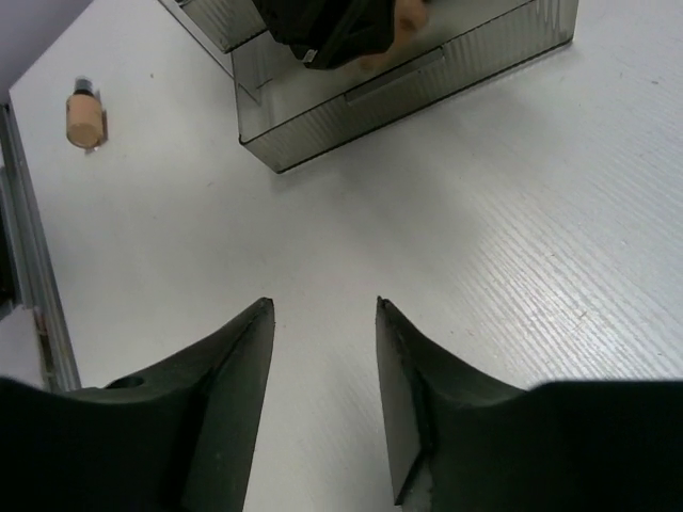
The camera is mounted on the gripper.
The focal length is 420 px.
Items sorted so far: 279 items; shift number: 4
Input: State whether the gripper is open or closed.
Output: The gripper is open, with a clear gap between its two fingers.
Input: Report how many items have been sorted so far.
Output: So far, 279 items have been sorted.
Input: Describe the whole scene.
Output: Two dark gripper fingers reach in from the bottom of the photo over a pale, mostly bare surface. At the top is a see-through grey container with a black object and something tan in it. A small tan bottle with a dark cap is at the upper left, near a metallic-looking edge.
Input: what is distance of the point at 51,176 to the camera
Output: Maybe 20.0 inches.
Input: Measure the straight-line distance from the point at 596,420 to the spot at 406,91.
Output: Around 11.5 inches.
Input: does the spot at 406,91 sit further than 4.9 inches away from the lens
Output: Yes
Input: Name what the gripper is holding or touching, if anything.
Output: The gripper isn't holding anything, and there is only empty surface visible between its fingers.
